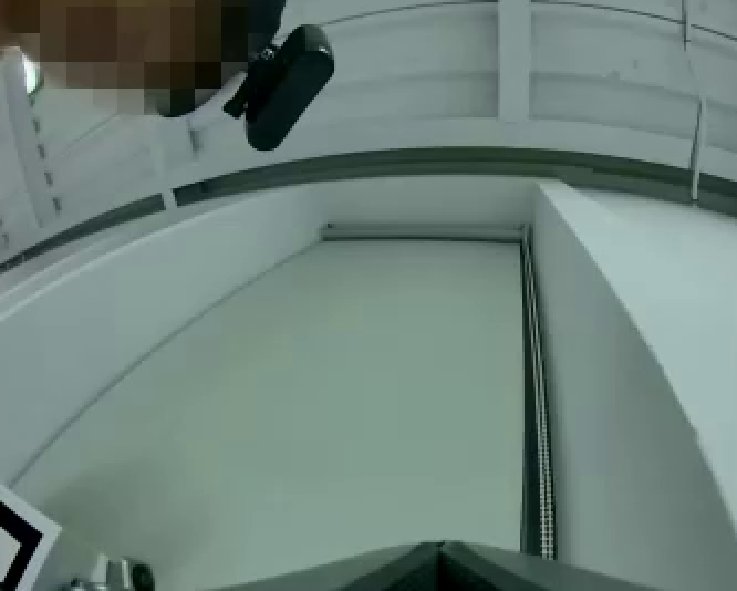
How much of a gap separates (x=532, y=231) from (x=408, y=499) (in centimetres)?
98.2

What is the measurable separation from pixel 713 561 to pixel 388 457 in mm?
335

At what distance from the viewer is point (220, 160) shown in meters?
1.645

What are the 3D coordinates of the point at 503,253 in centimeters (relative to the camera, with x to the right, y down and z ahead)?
(40.9, -14.2, 98.6)

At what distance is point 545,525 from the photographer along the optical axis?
0.799 ft

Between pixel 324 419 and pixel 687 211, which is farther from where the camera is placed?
pixel 687 211

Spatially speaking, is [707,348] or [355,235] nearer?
[707,348]

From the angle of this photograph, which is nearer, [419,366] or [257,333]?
[419,366]

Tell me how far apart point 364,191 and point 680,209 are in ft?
3.683

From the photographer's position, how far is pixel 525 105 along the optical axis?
104.6 cm

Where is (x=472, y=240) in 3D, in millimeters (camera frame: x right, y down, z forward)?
(350, -199, 1126)

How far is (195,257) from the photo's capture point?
83.1 cm

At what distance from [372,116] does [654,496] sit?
5.342 ft

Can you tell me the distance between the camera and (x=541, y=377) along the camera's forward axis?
0.446 m

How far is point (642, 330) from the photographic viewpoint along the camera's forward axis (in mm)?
151

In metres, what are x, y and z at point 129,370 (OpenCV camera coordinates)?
(-0.514, 0.134, 0.650)

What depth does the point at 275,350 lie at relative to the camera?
62.0 centimetres

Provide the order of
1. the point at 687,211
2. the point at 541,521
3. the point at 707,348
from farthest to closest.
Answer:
the point at 687,211 > the point at 541,521 > the point at 707,348

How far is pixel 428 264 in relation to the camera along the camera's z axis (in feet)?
3.103

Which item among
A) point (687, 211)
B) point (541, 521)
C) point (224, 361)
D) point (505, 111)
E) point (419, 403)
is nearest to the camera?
point (541, 521)

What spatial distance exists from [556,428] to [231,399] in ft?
1.554

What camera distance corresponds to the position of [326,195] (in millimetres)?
1338

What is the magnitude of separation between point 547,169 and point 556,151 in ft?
0.264
